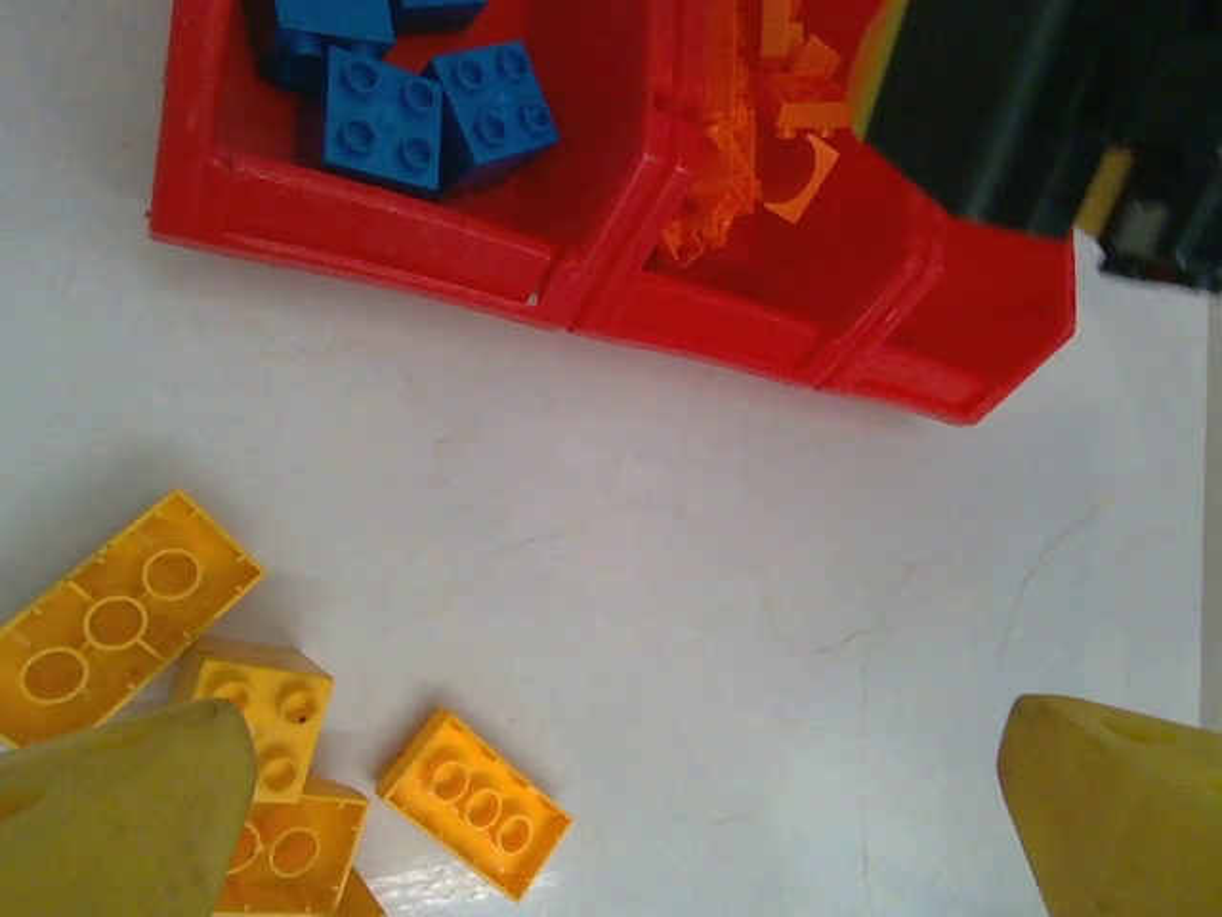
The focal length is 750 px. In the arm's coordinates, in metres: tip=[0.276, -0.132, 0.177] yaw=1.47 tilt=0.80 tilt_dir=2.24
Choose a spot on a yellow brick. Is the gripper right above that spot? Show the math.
Yellow brick: at (104, 631)
Where the gripper would land: (303, 612)
Error right in the image ≈ -0.051 m
Error up in the image ≈ 0.002 m
Image right, in the arm's axes = (cos(yaw), sin(yaw)) = (cos(1.47), sin(1.47)) = (0.101, 0.995)
Image up, in the arm's axes = (-sin(yaw), cos(yaw)) = (-0.995, 0.101)
Move = error right × image right + error up × image up = -0.051 × (0.101, 0.995) + 0.002 × (-0.995, 0.101) = (-0.007, -0.051) m
Target = tip + move = (0.276, -0.132) + (-0.007, -0.051) = (0.269, -0.183) m
Length of the move = √((-0.007)² + (-0.051)²) = 0.051 m
Lined up (within 0.02 m)? 0.051 ≥ 0.02, so no
